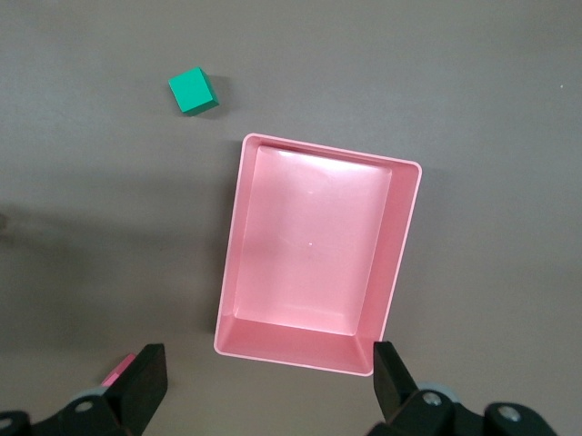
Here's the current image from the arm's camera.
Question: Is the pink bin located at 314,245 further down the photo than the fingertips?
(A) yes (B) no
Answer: (B)

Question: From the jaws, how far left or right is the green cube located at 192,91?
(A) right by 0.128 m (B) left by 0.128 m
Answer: (B)

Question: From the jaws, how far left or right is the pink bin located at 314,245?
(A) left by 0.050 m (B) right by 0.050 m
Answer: (B)

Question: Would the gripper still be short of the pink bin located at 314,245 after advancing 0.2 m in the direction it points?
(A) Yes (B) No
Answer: (A)

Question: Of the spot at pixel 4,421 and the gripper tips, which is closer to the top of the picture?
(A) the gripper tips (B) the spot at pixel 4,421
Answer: (A)

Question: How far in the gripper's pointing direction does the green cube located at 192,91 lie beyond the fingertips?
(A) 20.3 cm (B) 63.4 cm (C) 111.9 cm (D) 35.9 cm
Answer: (D)

